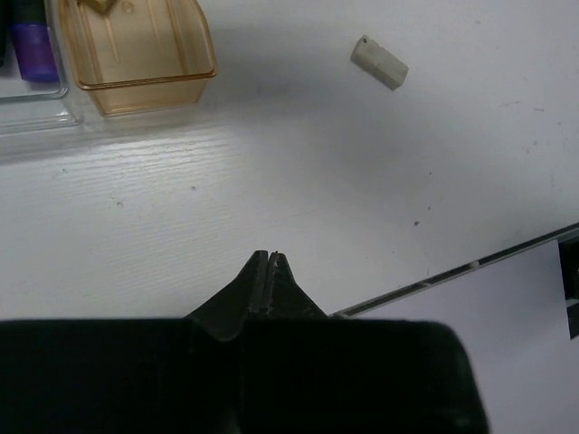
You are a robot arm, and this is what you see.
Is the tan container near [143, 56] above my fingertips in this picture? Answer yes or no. Yes.
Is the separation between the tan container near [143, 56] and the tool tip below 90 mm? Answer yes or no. no
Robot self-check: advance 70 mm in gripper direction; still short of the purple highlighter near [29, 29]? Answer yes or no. yes
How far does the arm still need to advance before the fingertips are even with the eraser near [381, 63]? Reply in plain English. That'd be 232 mm.
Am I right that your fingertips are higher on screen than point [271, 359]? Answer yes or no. Yes.
